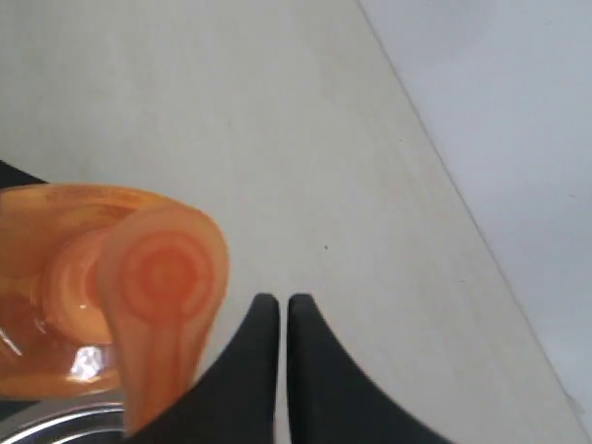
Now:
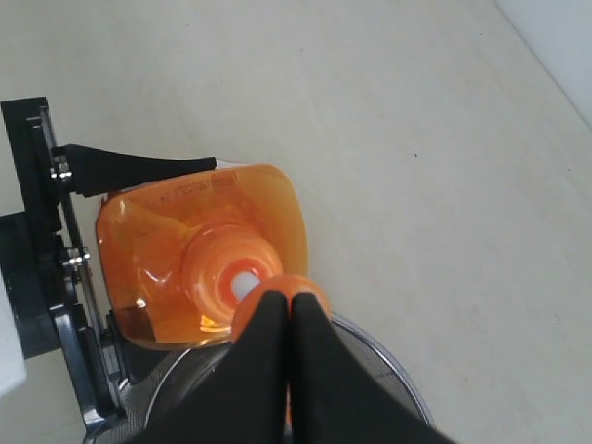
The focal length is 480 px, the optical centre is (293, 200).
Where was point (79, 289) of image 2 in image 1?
out of view
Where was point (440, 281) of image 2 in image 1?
hidden
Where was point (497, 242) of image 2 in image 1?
[391, 355]
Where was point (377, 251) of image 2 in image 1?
hidden
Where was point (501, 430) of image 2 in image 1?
out of view
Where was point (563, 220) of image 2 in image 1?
[452, 339]
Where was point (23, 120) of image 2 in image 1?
out of view
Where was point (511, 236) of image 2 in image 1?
[404, 351]
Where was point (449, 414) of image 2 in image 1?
out of view
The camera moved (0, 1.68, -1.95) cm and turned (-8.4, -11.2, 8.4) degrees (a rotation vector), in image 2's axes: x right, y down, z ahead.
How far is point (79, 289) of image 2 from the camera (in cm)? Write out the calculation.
Same point in image 1: out of view, so can't triangulate
Depth by eye ≈ 24.7 cm
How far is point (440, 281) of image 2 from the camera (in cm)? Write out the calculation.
Same point in image 1: hidden, so can't triangulate
Depth by eye ≈ 40.5 cm
